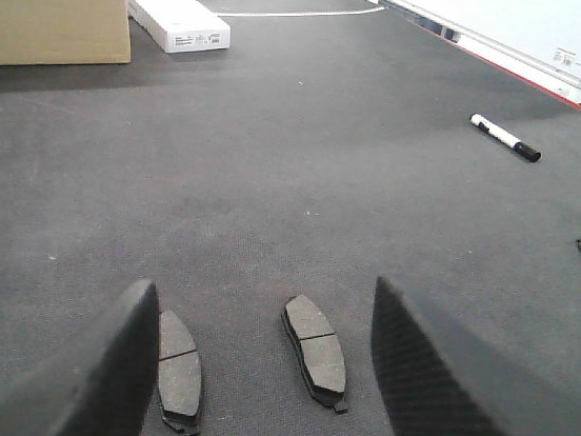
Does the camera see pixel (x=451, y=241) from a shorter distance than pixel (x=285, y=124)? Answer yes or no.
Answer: Yes
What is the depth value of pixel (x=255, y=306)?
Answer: 0.477 m
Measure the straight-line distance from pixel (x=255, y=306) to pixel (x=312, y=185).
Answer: 0.224 m
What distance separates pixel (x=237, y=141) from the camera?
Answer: 0.733 m
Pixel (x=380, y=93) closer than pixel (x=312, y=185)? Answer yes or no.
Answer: No
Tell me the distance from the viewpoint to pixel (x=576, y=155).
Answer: 0.794 m
